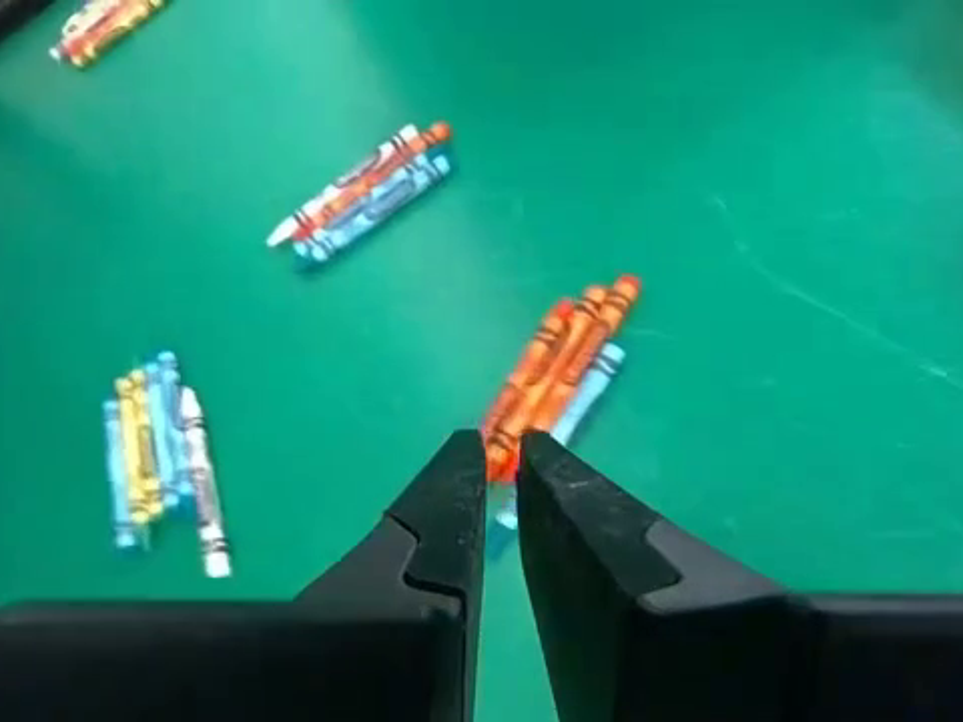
Which direction, right or left in the image, do you nudge the orange crayon near (544, 343) to move it farther from the pale blue crayon near (125, 530)?
A: right
B: left
A
If the robot exchanged the positions of the orange crayon near (544, 343) and the pale blue crayon near (125, 530), would the pale blue crayon near (125, 530) appear on the left or right of the orange crayon near (544, 343)?
A: right
B: left
A
